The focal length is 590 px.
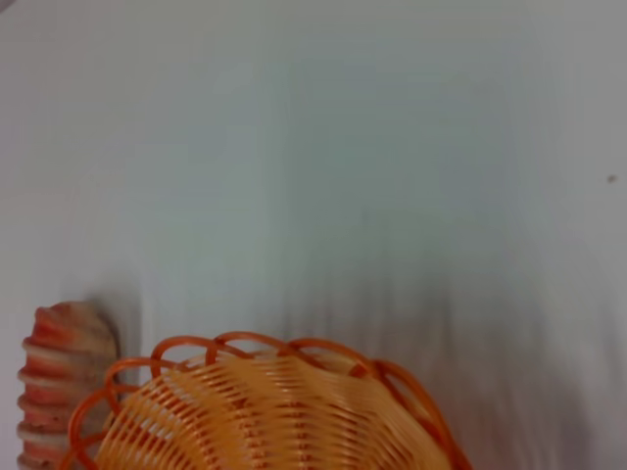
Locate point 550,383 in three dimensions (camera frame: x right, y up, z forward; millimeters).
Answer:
(76, -49, 199)

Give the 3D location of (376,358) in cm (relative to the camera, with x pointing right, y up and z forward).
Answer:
(2.3, -5.0, 24.1)

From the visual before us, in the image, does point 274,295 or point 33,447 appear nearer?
point 274,295

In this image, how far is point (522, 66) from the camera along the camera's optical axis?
215 mm

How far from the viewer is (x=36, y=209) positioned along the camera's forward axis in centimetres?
42.1

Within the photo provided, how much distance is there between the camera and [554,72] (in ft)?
0.680

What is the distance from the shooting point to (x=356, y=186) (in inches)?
10.03

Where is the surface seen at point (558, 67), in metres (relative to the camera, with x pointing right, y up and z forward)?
(0.082, 0.058, 0.207)

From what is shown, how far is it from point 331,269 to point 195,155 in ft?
0.370

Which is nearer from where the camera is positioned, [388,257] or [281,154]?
[388,257]

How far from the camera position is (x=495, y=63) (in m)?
0.221

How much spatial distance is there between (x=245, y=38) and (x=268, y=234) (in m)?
0.104

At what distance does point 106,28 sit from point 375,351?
0.283 metres

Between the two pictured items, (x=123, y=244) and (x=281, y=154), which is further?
(x=123, y=244)

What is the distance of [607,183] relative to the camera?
193mm

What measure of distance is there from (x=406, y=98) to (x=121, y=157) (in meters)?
0.197

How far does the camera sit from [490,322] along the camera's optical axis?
0.700ft

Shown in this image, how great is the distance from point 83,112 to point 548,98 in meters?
0.302

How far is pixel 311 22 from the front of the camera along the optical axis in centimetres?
27.8

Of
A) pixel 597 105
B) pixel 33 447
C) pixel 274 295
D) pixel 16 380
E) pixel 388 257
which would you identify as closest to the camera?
pixel 597 105

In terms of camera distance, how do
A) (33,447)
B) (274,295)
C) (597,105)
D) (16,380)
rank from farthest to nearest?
(16,380) → (33,447) → (274,295) → (597,105)

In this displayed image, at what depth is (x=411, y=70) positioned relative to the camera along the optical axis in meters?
0.243

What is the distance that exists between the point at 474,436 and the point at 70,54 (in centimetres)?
36.0
